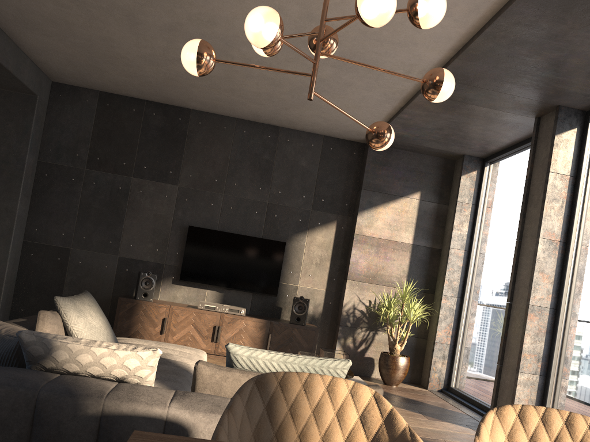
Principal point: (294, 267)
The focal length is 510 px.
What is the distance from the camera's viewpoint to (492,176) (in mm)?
6227

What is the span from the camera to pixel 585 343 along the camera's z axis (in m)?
4.13

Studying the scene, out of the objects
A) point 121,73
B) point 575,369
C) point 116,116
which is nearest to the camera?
point 575,369

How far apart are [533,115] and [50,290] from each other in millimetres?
5807

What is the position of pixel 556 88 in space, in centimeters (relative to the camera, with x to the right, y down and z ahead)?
(218, -149, 424)

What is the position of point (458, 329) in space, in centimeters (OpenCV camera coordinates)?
(204, 78, 637)

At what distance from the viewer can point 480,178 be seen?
646cm

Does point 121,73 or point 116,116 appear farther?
point 116,116

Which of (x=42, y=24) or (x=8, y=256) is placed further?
(x=8, y=256)

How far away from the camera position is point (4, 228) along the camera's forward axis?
6.03 meters

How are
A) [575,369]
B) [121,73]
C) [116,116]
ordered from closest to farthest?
[575,369], [121,73], [116,116]

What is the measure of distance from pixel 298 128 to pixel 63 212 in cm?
318

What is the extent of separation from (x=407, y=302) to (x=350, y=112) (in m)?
2.30

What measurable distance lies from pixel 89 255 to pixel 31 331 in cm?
486

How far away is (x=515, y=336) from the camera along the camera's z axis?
468cm

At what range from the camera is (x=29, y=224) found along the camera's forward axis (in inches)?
250

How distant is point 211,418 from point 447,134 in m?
4.99

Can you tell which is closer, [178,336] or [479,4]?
[479,4]

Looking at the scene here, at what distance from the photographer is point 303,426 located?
1.29 meters

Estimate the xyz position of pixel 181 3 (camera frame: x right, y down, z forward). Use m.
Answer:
(-0.88, -2.05, 3.95)

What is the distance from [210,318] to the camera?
6071 millimetres

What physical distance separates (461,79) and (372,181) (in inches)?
93.8

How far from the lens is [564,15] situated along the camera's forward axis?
3.22 m
